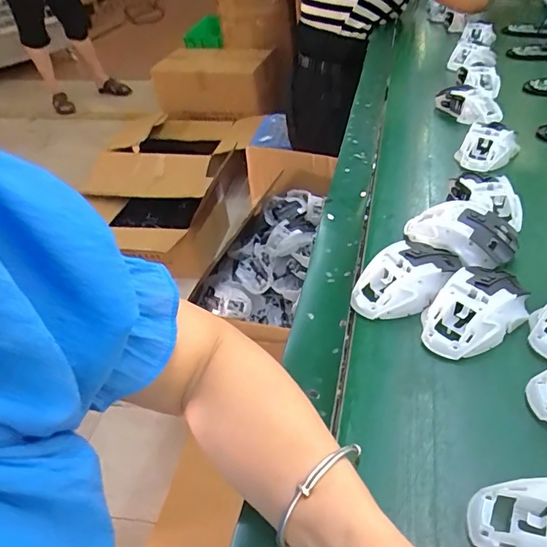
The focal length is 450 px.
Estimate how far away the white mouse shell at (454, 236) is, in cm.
47.1
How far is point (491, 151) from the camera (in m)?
0.58
